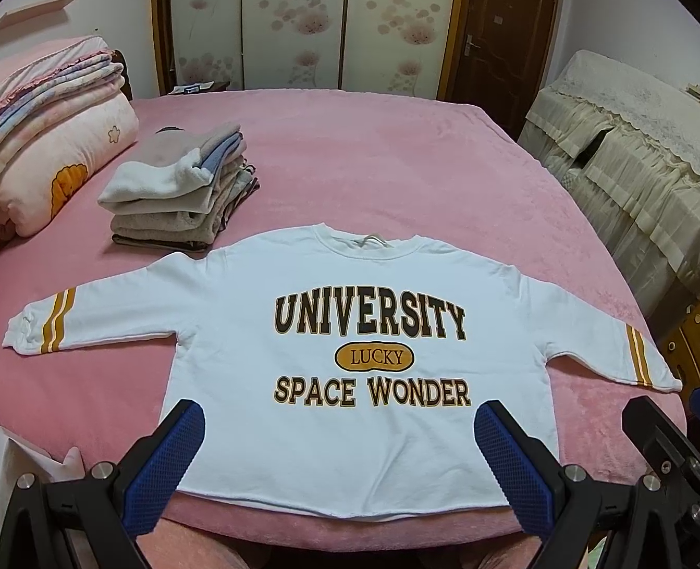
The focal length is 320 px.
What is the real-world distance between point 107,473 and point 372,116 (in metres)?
1.242

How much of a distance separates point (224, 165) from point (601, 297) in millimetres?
779

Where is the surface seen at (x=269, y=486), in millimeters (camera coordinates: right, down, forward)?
(-81, 204, 272)

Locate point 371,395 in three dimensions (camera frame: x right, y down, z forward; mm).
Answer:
(26, 125, 350)

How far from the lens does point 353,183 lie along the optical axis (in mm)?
691

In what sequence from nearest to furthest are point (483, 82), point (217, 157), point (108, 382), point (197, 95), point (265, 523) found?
point (265, 523) → point (108, 382) → point (217, 157) → point (197, 95) → point (483, 82)

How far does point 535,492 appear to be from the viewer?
60mm

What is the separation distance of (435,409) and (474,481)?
0.323ft

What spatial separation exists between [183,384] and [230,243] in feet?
0.928

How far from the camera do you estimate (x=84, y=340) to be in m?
0.345

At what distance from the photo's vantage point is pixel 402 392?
1.156 ft

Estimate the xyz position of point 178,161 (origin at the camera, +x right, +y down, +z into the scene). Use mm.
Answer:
(-267, -202, 431)

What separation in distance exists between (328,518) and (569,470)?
28.7 centimetres

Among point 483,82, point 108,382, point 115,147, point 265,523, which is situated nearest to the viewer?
point 265,523

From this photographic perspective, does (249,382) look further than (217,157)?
No

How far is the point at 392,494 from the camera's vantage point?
0.274 metres

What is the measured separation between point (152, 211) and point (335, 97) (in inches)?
45.73

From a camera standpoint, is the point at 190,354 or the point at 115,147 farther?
the point at 115,147

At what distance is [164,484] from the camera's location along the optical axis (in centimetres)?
6.8

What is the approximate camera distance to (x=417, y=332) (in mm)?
413

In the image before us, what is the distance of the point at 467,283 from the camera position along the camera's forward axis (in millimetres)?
491

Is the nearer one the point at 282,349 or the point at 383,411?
the point at 383,411

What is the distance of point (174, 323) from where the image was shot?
0.381m
